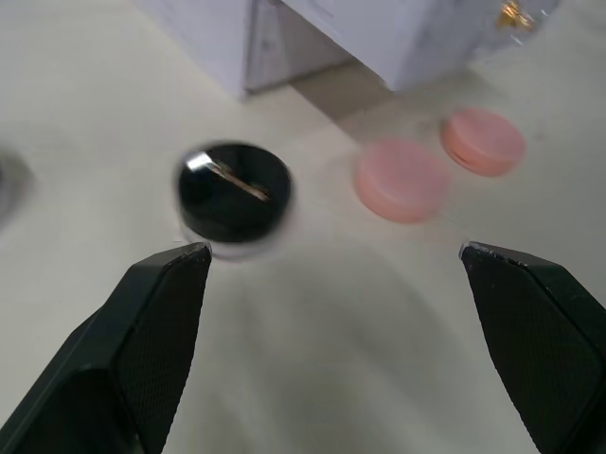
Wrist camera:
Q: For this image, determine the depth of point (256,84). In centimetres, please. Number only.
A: 24.0
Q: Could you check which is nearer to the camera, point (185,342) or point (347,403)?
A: point (185,342)
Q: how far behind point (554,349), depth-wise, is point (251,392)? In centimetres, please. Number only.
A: 5.0
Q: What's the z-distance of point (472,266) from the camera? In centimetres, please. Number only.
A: 9.6
